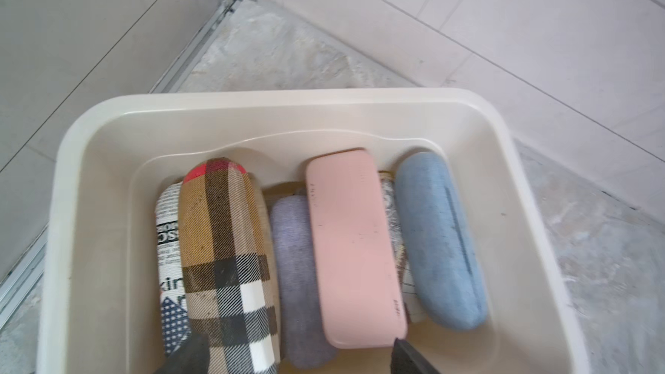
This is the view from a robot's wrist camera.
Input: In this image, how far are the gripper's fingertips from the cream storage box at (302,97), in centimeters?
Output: around 15.8 cm
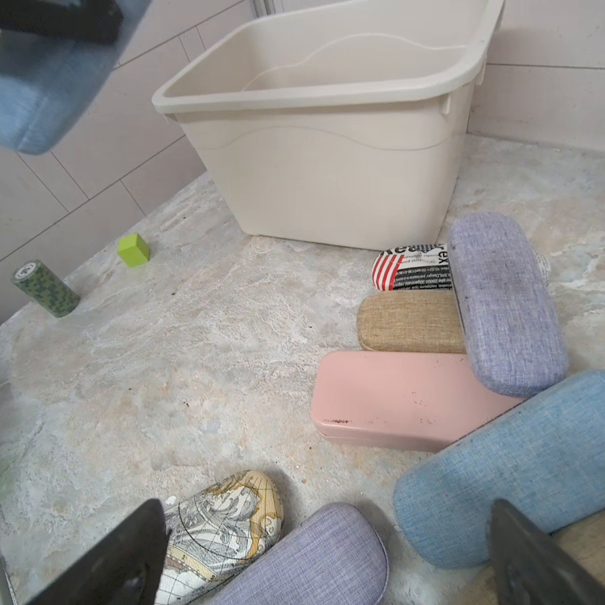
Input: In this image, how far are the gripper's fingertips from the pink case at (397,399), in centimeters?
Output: around 18.1 cm
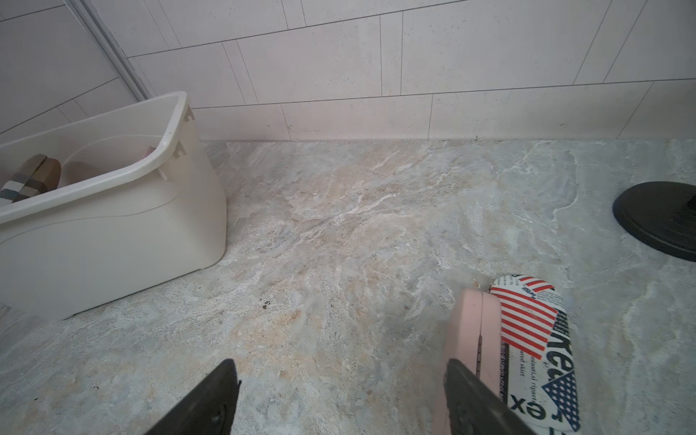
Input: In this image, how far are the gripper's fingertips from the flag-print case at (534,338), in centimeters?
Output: around 21.3 cm
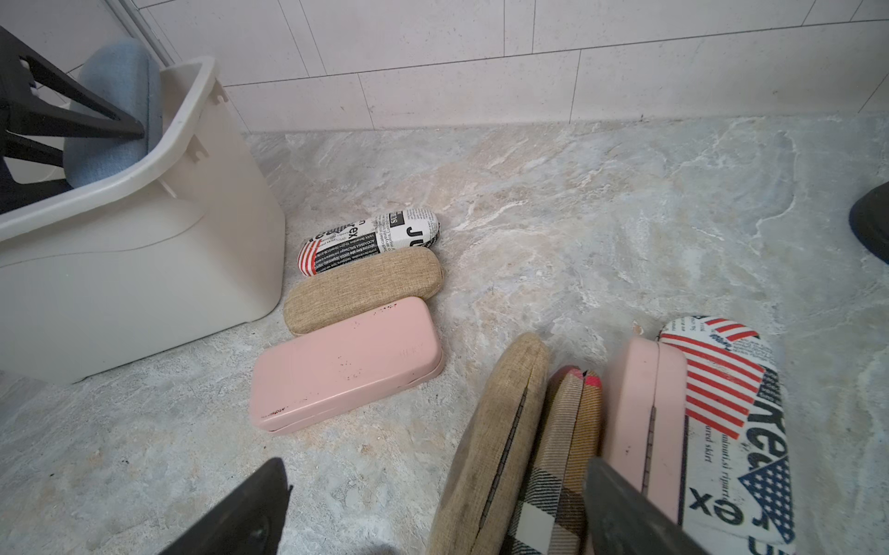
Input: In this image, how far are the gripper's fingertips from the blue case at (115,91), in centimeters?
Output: around 35.2 cm
